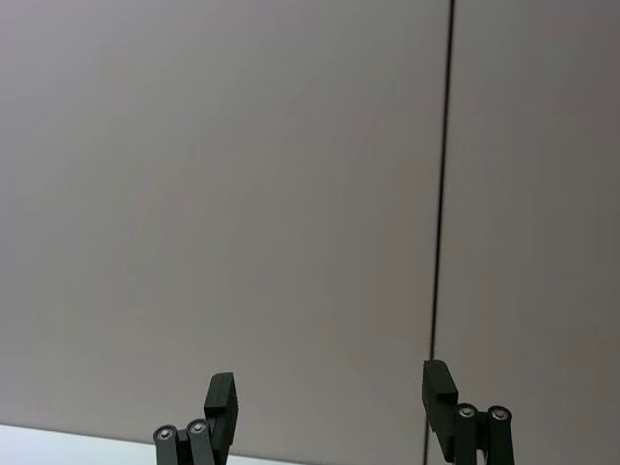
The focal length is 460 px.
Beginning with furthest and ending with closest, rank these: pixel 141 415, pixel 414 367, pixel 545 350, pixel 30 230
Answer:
pixel 141 415 > pixel 30 230 > pixel 414 367 > pixel 545 350

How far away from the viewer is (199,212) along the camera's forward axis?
1.463 ft

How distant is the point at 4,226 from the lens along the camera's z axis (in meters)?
0.507

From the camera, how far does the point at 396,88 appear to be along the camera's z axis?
1.217 ft

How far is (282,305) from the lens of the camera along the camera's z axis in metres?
0.455

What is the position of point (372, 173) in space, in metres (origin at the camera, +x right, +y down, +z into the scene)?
(0.054, -0.051, 0.396)

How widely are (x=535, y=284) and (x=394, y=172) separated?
15.7cm

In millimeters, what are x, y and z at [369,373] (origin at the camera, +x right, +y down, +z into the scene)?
(60, 143, 456)

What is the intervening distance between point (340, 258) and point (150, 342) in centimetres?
24.4

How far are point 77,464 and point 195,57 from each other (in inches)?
18.70

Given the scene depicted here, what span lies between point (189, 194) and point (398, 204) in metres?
0.198

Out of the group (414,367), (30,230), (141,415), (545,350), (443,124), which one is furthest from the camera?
(141,415)

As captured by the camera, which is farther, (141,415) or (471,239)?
(141,415)

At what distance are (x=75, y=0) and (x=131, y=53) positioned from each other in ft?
0.219

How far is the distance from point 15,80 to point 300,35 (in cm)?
28.8

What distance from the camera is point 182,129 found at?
42.4cm

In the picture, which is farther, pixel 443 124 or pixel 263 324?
pixel 263 324

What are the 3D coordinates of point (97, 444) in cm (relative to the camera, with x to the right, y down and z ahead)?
(-26.2, 26.3, 55.8)

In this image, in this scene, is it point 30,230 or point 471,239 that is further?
point 30,230

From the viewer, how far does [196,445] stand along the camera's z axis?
5.25 inches

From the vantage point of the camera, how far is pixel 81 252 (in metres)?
0.493

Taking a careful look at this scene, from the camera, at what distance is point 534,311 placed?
0.397 meters

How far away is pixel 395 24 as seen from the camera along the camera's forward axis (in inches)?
14.08
